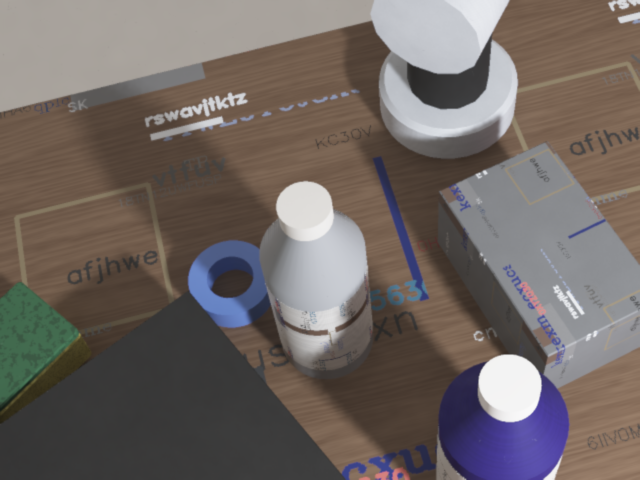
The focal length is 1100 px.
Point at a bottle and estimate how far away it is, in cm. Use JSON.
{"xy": [317, 283], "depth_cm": 61.9}
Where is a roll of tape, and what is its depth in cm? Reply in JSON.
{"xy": [220, 264], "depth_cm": 76.1}
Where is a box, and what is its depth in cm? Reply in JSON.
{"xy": [543, 264], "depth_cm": 67.9}
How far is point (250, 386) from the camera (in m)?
0.67
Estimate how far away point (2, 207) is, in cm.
81.4
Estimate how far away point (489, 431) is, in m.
0.55
